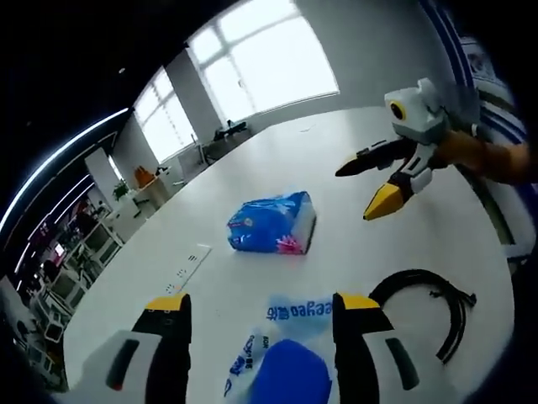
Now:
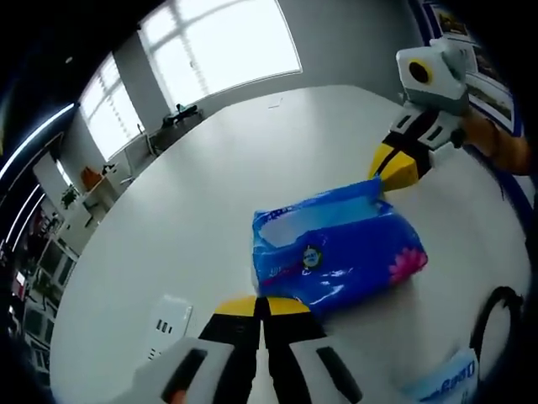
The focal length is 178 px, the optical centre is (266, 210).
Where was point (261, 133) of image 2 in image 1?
[280, 158]
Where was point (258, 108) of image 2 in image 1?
[290, 133]
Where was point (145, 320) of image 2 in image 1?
[173, 264]
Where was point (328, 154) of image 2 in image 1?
[310, 178]
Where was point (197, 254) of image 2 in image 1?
[213, 232]
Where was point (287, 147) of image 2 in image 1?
[288, 172]
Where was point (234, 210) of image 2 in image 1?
hidden
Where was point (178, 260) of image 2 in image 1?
[202, 235]
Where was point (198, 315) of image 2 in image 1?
[202, 260]
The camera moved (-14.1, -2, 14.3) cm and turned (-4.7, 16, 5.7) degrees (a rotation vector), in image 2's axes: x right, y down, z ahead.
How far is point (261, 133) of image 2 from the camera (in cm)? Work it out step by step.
Match in image 1: (280, 158)
Lens distortion: too large to triangulate
Depth ≈ 50.1 cm
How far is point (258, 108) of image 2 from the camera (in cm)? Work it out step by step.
Match in image 1: (290, 133)
Lens distortion: too large to triangulate
Depth ≈ 84.0 cm
